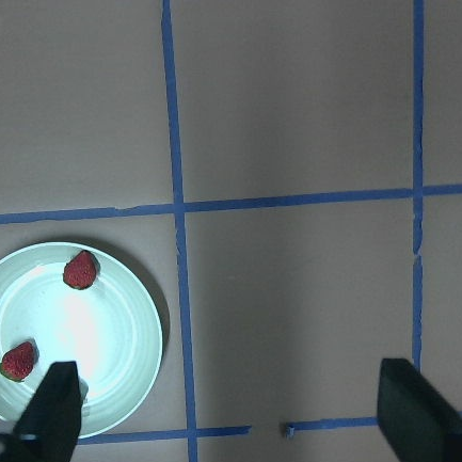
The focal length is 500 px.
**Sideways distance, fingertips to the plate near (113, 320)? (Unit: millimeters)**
Maybe 98 mm to the left.

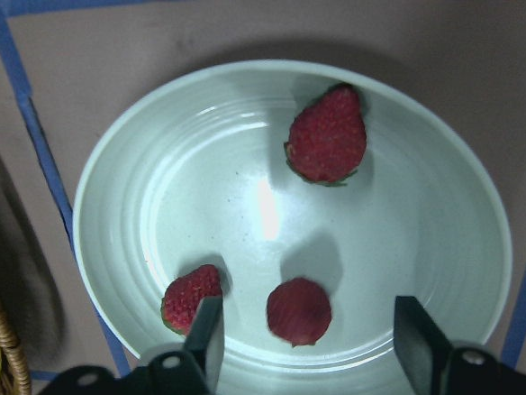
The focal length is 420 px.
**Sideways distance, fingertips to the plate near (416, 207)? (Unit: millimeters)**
Maybe 47 mm to the right.

